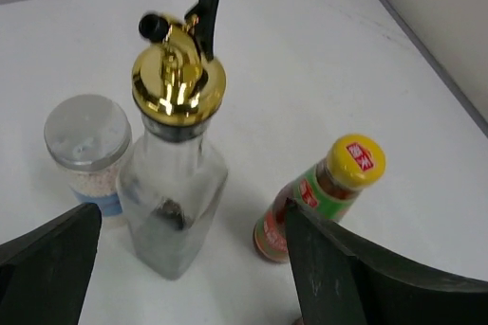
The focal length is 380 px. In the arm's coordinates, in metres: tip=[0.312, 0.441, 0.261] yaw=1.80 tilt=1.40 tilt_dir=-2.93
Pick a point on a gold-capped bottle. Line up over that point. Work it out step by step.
Gold-capped bottle: pixel (172, 176)
Going straight down, the gripper lands at: (170, 305)
Error right in the picture ≈ -0.007 m
Error up in the picture ≈ 0.029 m
Picture right, in the arm's axes = (cos(yaw), sin(yaw)) = (cos(1.80), sin(1.80)) = (-0.227, 0.974)
Picture up, in the arm's axes = (-sin(yaw), cos(yaw)) = (-0.974, -0.227)
Move = error right × picture right + error up × picture up = -0.007 × (-0.227, 0.974) + 0.029 × (-0.974, -0.227) = (-0.027, -0.013) m
Goal = tip + move = (0.312, 0.441) + (-0.027, -0.013) = (0.285, 0.428) m
Length of the move = √((-0.027)² + (-0.013)²) = 0.030 m
Lined up already (within 0.02 m)? 0.030 ≥ 0.02, so no
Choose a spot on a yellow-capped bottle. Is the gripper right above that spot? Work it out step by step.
Yellow-capped bottle: pixel (330, 186)
Going straight down, the gripper lands at: (170, 305)
Error right in the picture ≈ 0.092 m
Error up in the picture ≈ 0.046 m
Picture right, in the arm's axes = (cos(yaw), sin(yaw)) = (cos(1.80), sin(1.80)) = (-0.227, 0.974)
Picture up, in the arm's axes = (-sin(yaw), cos(yaw)) = (-0.974, -0.227)
Move = error right × picture right + error up × picture up = 0.092 × (-0.227, 0.974) + 0.046 × (-0.974, -0.227) = (-0.066, 0.079) m
Goal = tip + move = (0.312, 0.441) + (-0.066, 0.079) = (0.246, 0.520) m
Length of the move = √((-0.066)² + 0.079²) = 0.103 m
Lined up (within 0.02 m)? 0.103 ≥ 0.02, so no
